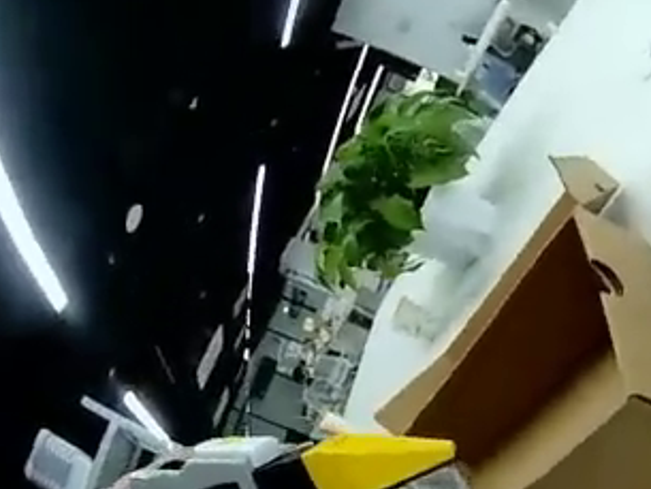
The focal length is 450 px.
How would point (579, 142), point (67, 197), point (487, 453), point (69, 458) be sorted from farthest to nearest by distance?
point (67, 197) > point (69, 458) > point (579, 142) > point (487, 453)

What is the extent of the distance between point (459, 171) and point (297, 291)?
4.985 metres

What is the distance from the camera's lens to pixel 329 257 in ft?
2.566

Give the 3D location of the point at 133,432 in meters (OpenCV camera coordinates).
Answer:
(-1.023, 0.891, 2.015)

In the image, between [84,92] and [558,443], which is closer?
[558,443]

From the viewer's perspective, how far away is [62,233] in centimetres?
259.6

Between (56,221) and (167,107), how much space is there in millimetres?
1204

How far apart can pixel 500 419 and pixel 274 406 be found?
18.390ft

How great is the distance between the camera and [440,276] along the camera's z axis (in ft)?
3.256

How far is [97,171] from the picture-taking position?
107.97 inches

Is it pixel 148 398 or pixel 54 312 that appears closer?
pixel 54 312

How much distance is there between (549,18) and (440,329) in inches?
59.34

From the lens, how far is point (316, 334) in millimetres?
5535

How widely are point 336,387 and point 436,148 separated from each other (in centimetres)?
507.7

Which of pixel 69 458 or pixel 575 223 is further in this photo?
pixel 69 458

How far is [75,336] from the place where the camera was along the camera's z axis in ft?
9.823

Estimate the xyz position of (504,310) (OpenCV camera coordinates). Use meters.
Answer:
(0.130, 0.047, 0.306)

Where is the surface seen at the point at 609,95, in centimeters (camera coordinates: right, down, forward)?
(34.3, -20.6, 46.9)

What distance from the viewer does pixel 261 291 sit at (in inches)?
222.30

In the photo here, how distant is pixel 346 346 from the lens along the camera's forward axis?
5487mm

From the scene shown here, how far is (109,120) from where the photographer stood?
2671mm

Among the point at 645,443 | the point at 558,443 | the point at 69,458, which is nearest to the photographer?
the point at 645,443

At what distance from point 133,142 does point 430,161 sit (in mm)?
2855
